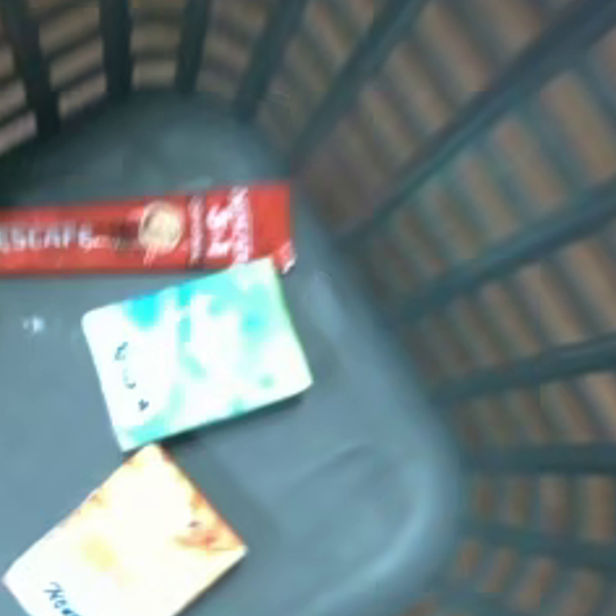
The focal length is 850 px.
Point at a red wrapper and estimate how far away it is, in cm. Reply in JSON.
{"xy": [215, 228], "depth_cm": 32.9}
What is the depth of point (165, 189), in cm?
33.5
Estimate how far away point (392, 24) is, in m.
0.22
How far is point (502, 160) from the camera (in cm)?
21.4
